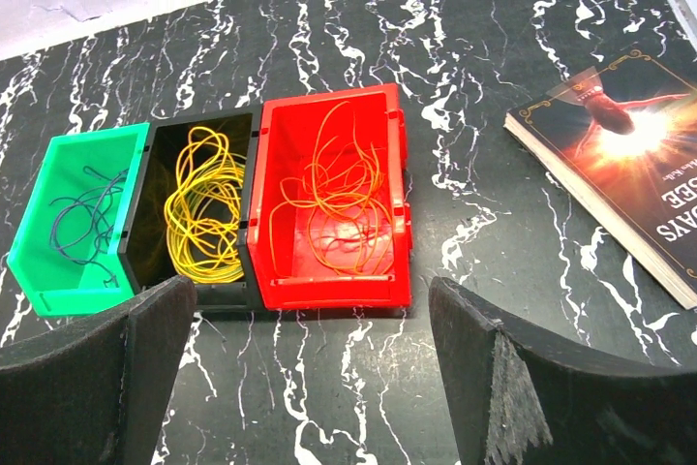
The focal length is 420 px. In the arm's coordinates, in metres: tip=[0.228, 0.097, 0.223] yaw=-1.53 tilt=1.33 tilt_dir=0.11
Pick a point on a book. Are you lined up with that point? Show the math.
Book: at (630, 133)
Going straight down, the gripper lands at: (391, 369)
Error right in the picture ≈ 0.218 m
Error up in the picture ≈ 0.179 m
Picture right, in the arm's axes = (cos(yaw), sin(yaw)) = (cos(-1.53), sin(-1.53)) = (0.041, -0.999)
Picture up, in the arm's axes = (-sin(yaw), cos(yaw)) = (0.999, 0.041)
Move = error right × picture right + error up × picture up = 0.218 × (0.041, -0.999) + 0.179 × (0.999, 0.041) = (0.188, -0.210) m
Target = tip + move = (0.228, 0.097) + (0.188, -0.210) = (0.416, -0.113) m
Distance to move = √(0.188² + (-0.210)²) = 0.282 m
Lined up (within 0.02 m)? 0.282 ≥ 0.02, so no
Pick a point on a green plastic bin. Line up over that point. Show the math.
Green plastic bin: at (92, 159)
Going straight down, the gripper lands at: (391, 369)
Error right in the picture ≈ -0.299 m
Error up in the picture ≈ 0.223 m
Picture right, in the arm's axes = (cos(yaw), sin(yaw)) = (cos(-1.53), sin(-1.53)) = (0.041, -0.999)
Picture up, in the arm's axes = (-sin(yaw), cos(yaw)) = (0.999, 0.041)
Move = error right × picture right + error up × picture up = -0.299 × (0.041, -0.999) + 0.223 × (0.999, 0.041) = (0.211, 0.308) m
Target = tip + move = (0.228, 0.097) + (0.211, 0.308) = (0.439, 0.405) m
Distance to move = √(0.211² + 0.308²) = 0.373 m
Already lined up (within 0.02 m)? 0.373 ≥ 0.02, so no
